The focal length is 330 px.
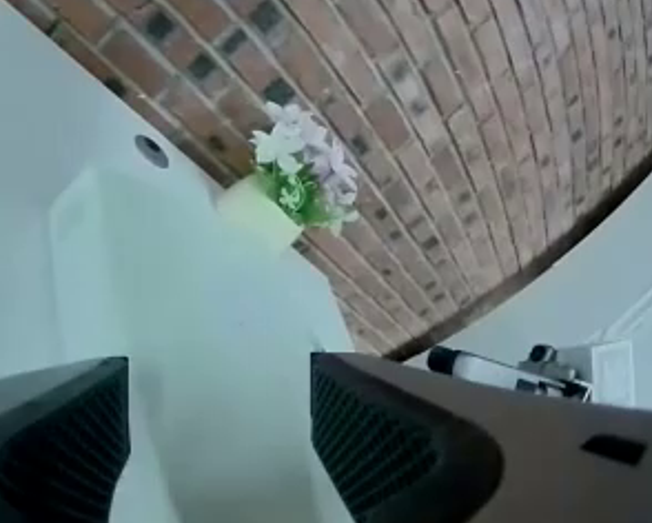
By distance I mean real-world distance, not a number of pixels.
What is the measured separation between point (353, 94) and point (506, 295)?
2.965 feet

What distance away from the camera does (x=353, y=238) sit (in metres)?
0.753

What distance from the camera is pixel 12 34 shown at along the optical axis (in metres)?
0.211

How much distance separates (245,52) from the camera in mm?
407

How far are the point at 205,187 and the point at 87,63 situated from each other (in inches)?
10.14

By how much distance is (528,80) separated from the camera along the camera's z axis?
0.608 metres

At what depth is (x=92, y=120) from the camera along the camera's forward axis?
0.951 feet

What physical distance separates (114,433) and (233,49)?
0.478 m

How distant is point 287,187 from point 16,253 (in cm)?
31.2

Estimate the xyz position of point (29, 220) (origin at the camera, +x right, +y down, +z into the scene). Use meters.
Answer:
(-0.205, -0.021, 0.175)

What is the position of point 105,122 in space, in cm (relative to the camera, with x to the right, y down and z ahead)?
(-25.6, -15.9, 31.2)

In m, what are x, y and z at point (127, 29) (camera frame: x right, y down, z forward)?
(-0.255, -0.310, 0.325)

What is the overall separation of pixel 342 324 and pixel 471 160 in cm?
43.5

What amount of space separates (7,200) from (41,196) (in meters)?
0.031

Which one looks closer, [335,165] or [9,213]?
[9,213]

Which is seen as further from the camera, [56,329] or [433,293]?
[433,293]

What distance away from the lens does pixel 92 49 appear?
0.323 metres

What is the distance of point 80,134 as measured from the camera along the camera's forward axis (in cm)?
26.3

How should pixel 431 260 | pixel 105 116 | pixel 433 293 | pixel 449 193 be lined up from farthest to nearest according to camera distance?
pixel 433 293 → pixel 431 260 → pixel 449 193 → pixel 105 116

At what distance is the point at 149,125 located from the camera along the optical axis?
0.406 metres

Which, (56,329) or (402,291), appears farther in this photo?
(402,291)

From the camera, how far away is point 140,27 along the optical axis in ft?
1.082

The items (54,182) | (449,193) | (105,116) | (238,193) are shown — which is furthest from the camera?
(449,193)
